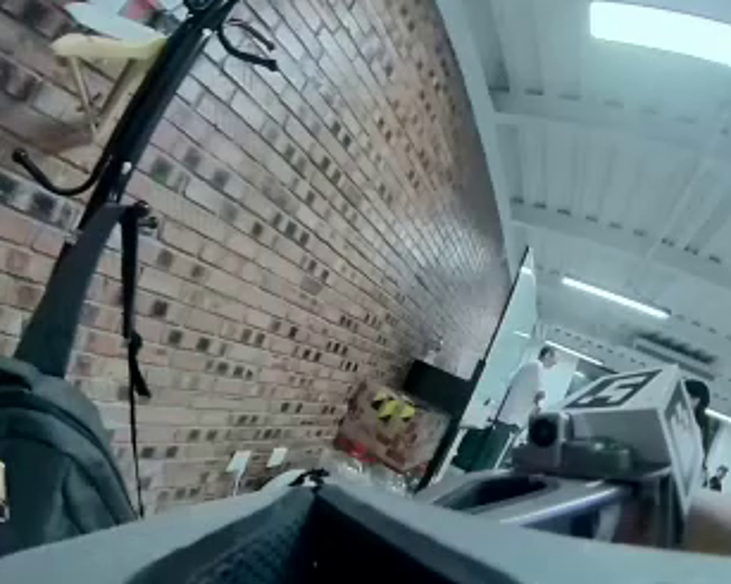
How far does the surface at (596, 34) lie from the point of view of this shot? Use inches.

48.9 inches

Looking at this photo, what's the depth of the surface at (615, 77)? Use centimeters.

184.9 centimeters

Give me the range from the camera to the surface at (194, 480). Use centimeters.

102.7 centimeters

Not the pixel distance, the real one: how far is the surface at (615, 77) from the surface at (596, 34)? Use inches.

33.5 inches

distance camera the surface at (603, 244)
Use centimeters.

326.5 centimeters

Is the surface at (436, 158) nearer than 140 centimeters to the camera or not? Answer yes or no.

No

